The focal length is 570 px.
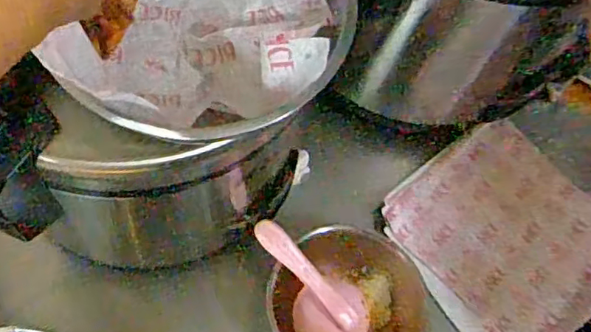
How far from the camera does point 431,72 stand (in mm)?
809

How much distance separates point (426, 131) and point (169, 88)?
0.52 meters

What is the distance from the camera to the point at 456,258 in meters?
0.82

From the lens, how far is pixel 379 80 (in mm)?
837

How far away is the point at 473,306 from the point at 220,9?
0.55 metres

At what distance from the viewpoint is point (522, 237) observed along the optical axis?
2.775ft

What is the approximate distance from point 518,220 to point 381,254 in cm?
22.6

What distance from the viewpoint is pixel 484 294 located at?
2.655ft

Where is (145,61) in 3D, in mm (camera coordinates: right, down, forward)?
(-117, -81, 432)

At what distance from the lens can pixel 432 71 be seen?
807 mm

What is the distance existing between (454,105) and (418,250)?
0.21 meters

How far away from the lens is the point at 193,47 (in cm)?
45.0

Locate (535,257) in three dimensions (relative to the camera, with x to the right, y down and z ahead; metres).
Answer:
(0.327, 0.127, 0.838)

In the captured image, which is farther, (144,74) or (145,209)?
(145,209)

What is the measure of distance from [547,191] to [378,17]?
13.86 inches

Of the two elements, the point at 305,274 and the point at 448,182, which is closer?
the point at 305,274

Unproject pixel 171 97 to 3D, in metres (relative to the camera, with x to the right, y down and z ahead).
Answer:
(-0.094, -0.052, 0.423)

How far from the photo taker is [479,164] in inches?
33.90

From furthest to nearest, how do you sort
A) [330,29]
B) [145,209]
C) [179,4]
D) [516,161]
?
[516,161]
[145,209]
[179,4]
[330,29]

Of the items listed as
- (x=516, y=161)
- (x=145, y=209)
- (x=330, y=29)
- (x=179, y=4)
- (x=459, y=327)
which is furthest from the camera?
(x=516, y=161)

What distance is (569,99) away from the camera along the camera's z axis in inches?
30.05

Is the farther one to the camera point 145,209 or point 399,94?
point 399,94

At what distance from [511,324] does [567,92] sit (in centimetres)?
30.8
